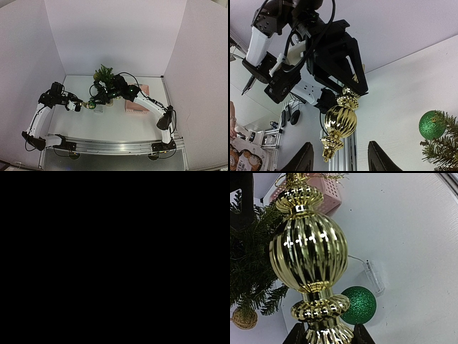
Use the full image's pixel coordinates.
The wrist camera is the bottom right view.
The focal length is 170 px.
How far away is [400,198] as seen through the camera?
0.38 meters

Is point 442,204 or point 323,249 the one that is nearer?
point 323,249

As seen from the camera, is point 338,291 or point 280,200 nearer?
point 280,200

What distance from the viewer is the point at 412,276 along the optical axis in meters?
0.35

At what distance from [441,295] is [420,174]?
0.916 feet

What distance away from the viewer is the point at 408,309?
1.153 feet

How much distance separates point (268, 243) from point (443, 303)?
1.133 ft

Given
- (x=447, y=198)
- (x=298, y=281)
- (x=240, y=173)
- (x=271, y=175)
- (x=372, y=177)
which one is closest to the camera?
(x=298, y=281)

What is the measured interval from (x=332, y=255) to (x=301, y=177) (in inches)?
1.78

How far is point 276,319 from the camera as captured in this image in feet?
2.09

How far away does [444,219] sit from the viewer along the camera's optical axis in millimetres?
312

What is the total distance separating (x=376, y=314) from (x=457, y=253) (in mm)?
234

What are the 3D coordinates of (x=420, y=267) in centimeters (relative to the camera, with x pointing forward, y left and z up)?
(34.2, -16.7, -2.2)

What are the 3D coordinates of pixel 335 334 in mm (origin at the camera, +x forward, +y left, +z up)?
(72, 4, -35)

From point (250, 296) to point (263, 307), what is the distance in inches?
1.86

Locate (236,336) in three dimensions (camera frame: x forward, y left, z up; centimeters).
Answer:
(47.6, 37.7, -29.3)

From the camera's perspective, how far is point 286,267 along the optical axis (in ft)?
0.22

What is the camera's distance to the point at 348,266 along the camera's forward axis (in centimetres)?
46.1

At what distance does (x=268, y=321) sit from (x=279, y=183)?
66.5cm

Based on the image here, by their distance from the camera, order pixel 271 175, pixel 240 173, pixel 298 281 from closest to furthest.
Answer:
pixel 298 281 → pixel 240 173 → pixel 271 175

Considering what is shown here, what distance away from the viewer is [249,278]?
22.1 cm

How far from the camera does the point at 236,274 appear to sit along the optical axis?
0.694 feet
